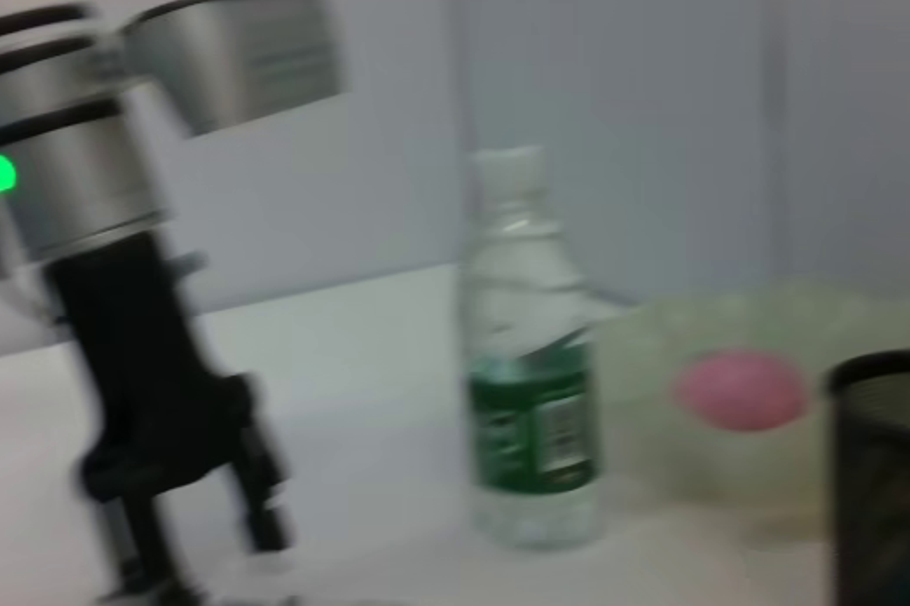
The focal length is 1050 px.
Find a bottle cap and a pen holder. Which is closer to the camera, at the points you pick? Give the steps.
Bottle cap: at (510, 173), depth ≈ 43.8 cm
Pen holder: at (895, 400), depth ≈ 37.9 cm
Comparison: 37.9 < 43.8
Closer: pen holder
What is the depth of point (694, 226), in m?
0.737
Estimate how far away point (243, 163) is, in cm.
90.6
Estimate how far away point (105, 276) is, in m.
0.381
